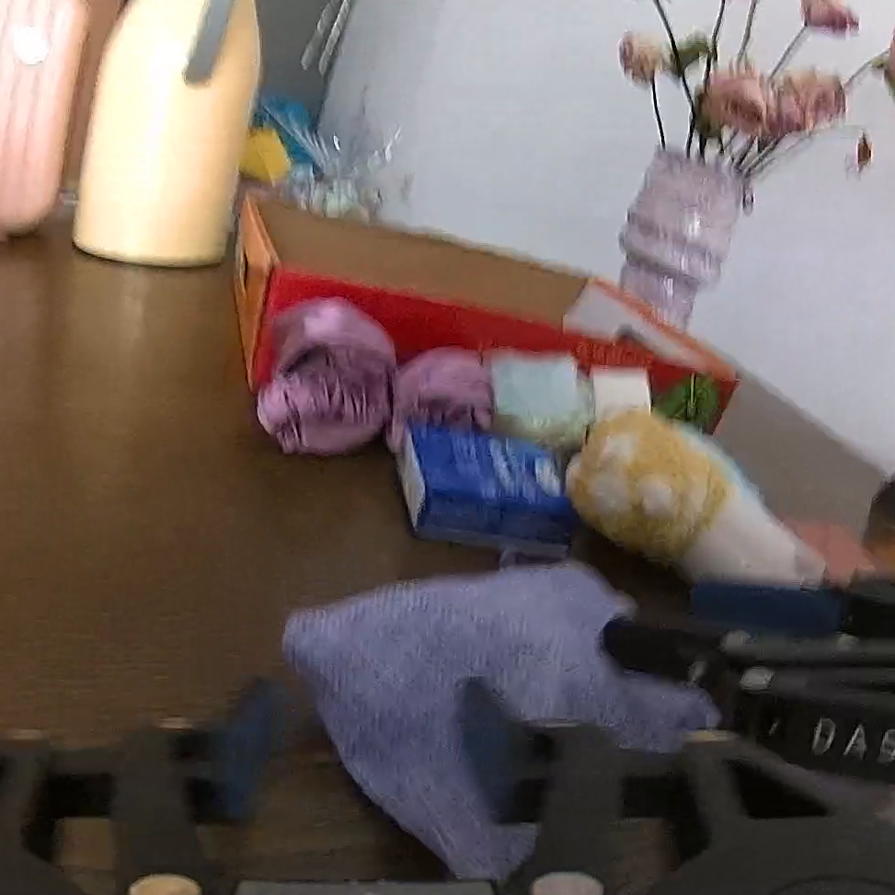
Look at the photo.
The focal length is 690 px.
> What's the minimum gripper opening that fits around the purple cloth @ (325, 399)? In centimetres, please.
approx. 5.5 centimetres
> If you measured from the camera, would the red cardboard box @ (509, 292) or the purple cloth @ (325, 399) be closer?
the purple cloth
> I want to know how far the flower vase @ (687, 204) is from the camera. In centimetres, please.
approx. 68.0 centimetres
